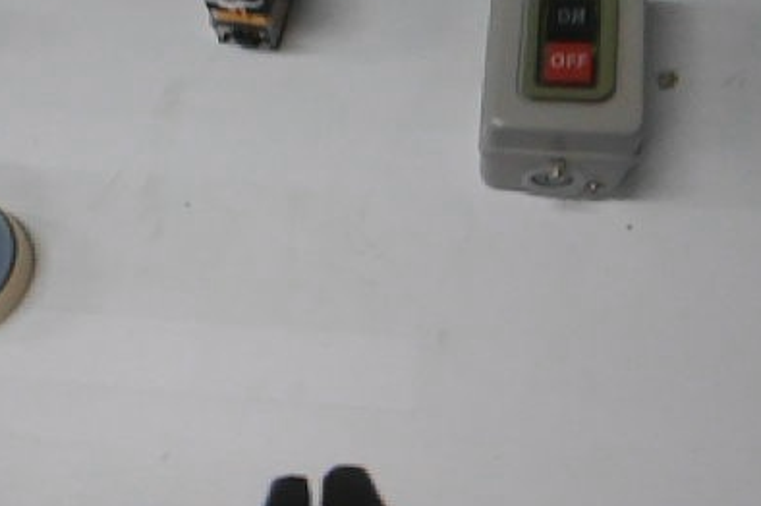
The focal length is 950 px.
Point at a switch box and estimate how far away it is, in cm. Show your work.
Position in the image: (564, 43)
Opposite edges: (488, 57), (644, 66)
Span in the image = √((644 - 488)² + (66 - 57)²) = 156 px
Real span ≈ 5.7 cm
Distance = focal length · real span / span in the image = 950 · 5.7 / 156 = 34.7 cm
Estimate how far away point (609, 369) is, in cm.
36.2
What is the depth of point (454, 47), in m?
0.43
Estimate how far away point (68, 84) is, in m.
0.44
